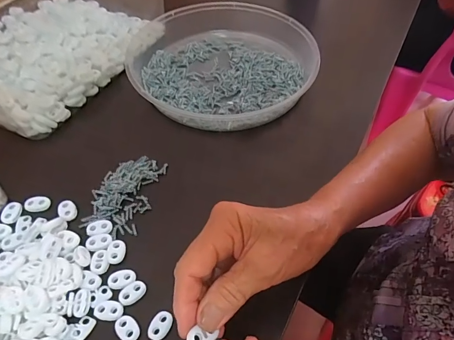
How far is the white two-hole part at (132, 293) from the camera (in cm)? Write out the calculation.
Edge pixels: (120, 302), (145, 284)
True size ≈ 2.6 cm
Size in the image = √((145 − 120)² + (302 − 284)²) = 31 px
Focal length ≈ 340 px
Depth = focal length × true size / size in the image = 340 × 2.6 / 31 = 28.5 cm
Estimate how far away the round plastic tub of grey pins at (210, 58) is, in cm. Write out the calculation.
Edge pixels: (124, 67), (319, 66)
True size ≈ 25.5 cm
Size in the image = √((319 − 124)² + (67 − 66)²) = 195 px
Depth = focal length × true size / size in the image = 340 × 25.5 / 195 = 44.5 cm
